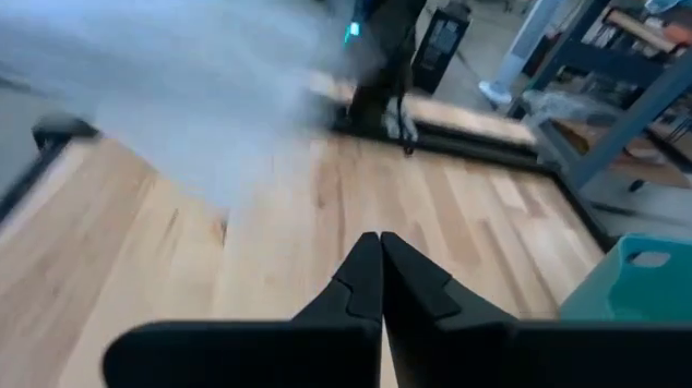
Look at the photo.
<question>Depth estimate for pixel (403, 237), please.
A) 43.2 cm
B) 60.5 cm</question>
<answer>A) 43.2 cm</answer>
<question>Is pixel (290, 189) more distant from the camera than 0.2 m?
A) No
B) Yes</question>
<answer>B) Yes</answer>
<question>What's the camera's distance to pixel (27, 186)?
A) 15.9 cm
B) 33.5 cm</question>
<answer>B) 33.5 cm</answer>
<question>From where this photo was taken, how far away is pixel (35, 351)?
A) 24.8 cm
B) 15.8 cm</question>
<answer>A) 24.8 cm</answer>
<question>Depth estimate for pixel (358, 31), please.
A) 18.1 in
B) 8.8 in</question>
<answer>A) 18.1 in</answer>
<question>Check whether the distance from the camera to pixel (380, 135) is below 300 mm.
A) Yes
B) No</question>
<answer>B) No</answer>
